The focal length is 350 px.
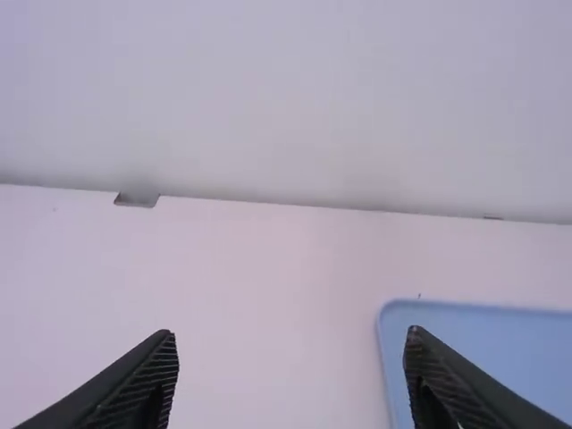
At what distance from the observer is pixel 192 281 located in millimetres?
434

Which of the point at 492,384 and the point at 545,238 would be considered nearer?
the point at 492,384

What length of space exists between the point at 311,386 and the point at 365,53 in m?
0.387

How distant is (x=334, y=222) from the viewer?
21.10 inches

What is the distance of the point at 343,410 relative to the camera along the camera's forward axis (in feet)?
1.086

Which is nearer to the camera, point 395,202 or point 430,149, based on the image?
point 430,149

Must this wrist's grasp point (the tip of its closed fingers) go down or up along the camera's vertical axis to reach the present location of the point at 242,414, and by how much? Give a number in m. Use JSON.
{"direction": "down", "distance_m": 0.147}

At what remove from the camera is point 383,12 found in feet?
1.313

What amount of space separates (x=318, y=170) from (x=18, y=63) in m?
0.431

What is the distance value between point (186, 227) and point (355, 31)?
1.115 feet

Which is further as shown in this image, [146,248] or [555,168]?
[555,168]

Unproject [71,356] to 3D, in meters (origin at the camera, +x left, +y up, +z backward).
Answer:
(0.219, -0.140, -0.354)

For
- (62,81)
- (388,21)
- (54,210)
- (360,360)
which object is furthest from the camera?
(54,210)

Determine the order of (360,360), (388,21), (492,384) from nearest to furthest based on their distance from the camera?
(492,384) < (360,360) < (388,21)

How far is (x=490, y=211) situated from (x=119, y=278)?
0.569 metres

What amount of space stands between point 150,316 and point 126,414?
0.355 m

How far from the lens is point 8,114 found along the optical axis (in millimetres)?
506

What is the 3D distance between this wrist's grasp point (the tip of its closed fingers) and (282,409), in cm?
27.5

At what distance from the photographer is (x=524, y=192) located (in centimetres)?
54.9

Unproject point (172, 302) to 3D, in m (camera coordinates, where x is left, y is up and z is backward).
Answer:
(0.135, -0.098, -0.410)

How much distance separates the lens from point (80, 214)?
1.688 feet

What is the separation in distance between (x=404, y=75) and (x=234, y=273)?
33.2cm

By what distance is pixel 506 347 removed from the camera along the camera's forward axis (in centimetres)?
38.9

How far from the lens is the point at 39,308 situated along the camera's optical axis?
392 millimetres

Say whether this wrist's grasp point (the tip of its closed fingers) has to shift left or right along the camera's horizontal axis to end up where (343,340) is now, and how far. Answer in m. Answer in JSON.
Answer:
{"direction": "right", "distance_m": 0.062}

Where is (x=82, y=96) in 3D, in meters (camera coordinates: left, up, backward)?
(0.284, 0.169, -0.483)

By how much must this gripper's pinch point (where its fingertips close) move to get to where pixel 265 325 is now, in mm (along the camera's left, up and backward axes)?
(25, -86, -300)
